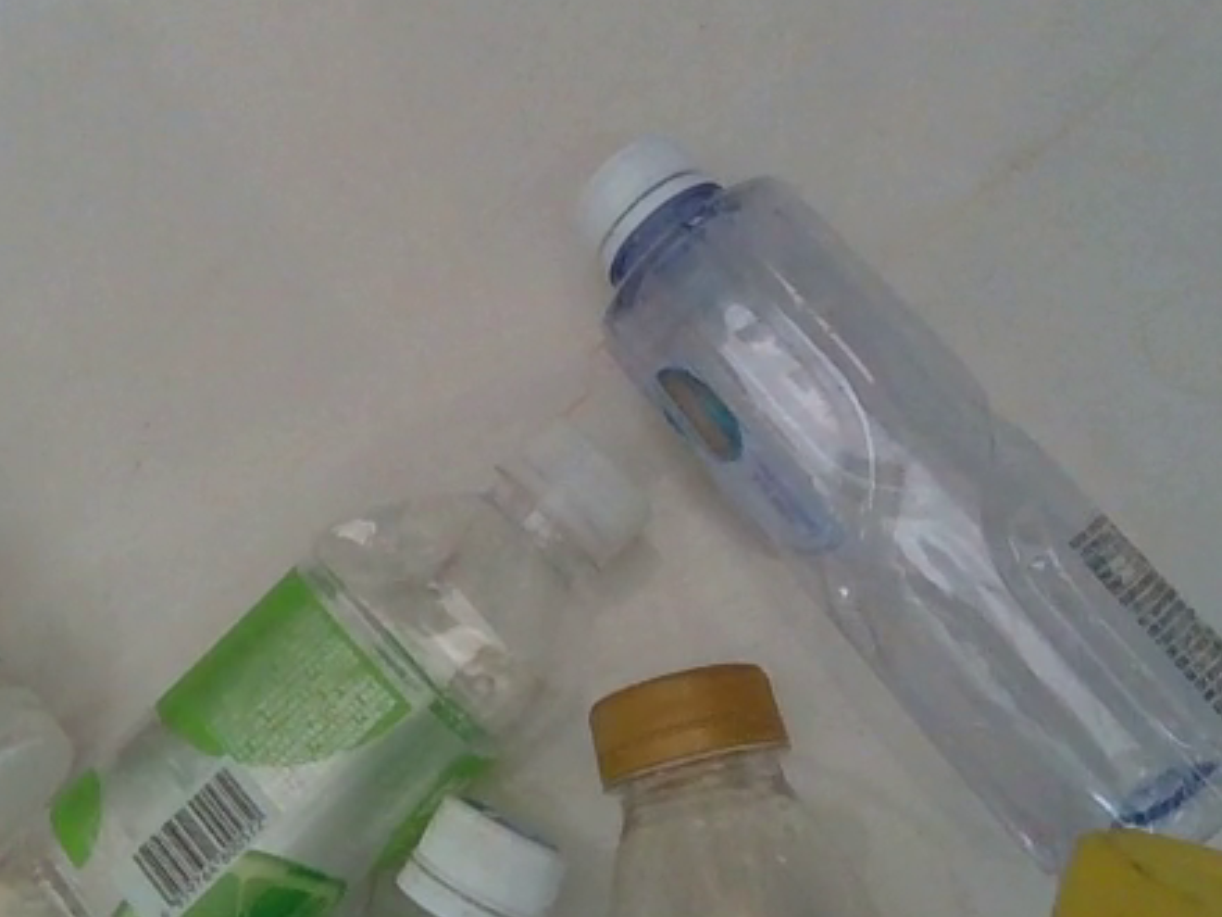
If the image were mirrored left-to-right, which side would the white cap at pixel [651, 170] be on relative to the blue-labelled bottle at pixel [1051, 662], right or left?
right
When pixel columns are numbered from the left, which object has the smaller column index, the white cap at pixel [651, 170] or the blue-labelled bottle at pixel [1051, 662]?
the white cap
